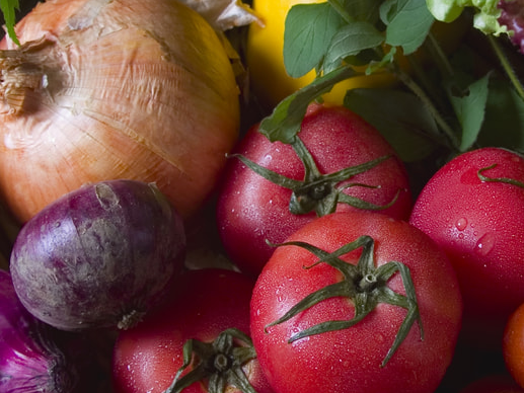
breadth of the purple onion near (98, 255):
55 mm.
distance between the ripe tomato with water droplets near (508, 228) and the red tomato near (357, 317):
64 mm.
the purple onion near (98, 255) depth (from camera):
476 mm.
